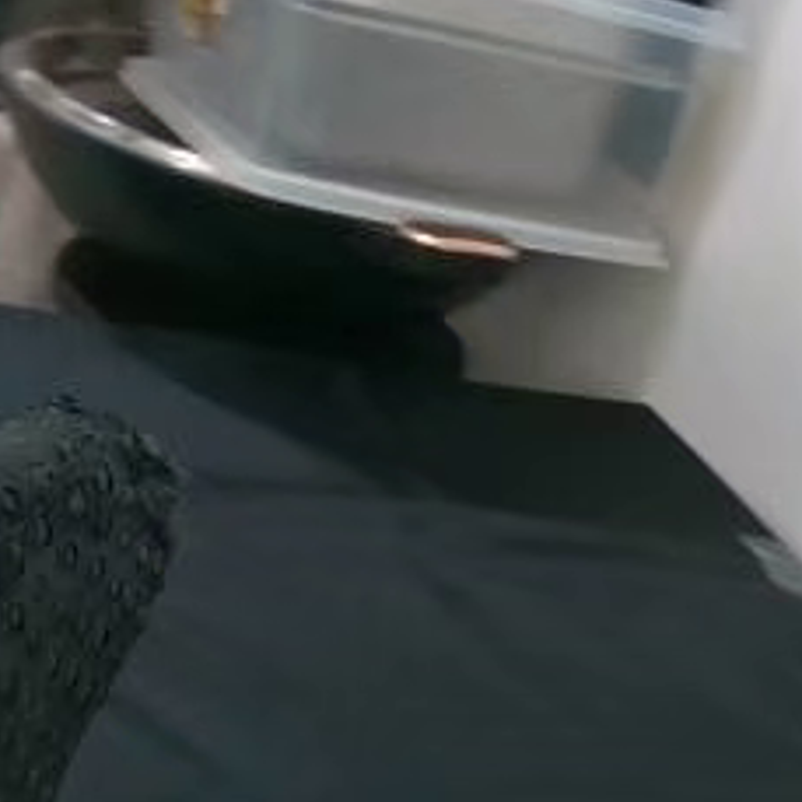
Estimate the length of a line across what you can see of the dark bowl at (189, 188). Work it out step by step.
Actual span ≈ 27.7 cm
Opposite edges: (0, 88), (434, 317)
Span in pixels = sqrt((434 - 0)^2 + (317 - 88)^2) = 491 px
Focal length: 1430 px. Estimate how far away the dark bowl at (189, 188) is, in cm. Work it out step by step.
Distance from the camera = focal length * actual span / span in pixels = 1430 * 27.7 / 491 = 80.7 cm
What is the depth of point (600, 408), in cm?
87.2
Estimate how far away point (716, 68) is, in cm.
77.9
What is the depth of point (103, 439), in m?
0.09
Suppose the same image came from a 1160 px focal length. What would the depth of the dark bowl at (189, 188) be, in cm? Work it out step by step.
Distance from the camera = focal length * actual span / span in pixels = 1160 * 27.7 / 491 = 65.4 cm
